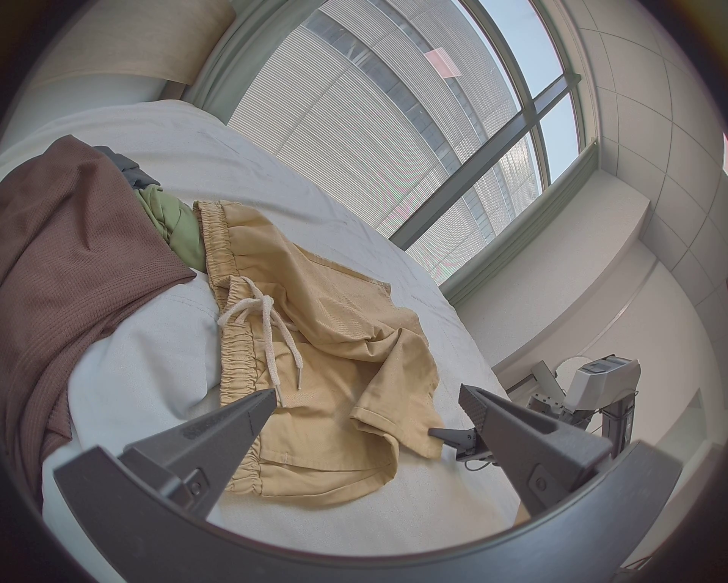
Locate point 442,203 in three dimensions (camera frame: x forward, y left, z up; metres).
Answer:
(1.194, -0.535, 0.593)

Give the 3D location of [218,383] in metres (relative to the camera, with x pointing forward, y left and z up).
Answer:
(0.126, 0.115, -0.073)

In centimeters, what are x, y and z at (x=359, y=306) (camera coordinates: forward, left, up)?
(37.1, 0.7, -2.9)

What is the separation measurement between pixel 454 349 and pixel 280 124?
1.252m

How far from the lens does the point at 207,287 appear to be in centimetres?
15.9

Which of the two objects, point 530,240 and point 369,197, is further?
point 530,240

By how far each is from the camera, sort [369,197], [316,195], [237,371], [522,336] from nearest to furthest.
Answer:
[237,371]
[316,195]
[369,197]
[522,336]

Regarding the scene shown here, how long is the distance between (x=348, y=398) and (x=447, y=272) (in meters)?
1.725

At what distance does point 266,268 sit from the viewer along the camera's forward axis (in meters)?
0.196

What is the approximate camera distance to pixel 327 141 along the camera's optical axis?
2.803ft

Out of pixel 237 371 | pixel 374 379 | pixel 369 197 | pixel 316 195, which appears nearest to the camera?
pixel 237 371

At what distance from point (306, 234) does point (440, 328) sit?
55.9 centimetres

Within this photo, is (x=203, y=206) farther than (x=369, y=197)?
No

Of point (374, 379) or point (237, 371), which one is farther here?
point (374, 379)

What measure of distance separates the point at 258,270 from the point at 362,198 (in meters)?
1.083

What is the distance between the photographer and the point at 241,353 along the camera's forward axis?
14.5 cm

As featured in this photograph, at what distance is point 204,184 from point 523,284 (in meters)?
2.183

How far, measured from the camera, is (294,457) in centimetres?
12.3

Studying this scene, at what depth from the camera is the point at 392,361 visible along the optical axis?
0.786ft

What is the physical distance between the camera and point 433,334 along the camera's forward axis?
0.597 m

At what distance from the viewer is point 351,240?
0.645 meters

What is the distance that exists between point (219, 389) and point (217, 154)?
55.9cm

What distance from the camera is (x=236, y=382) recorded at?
12.9 cm
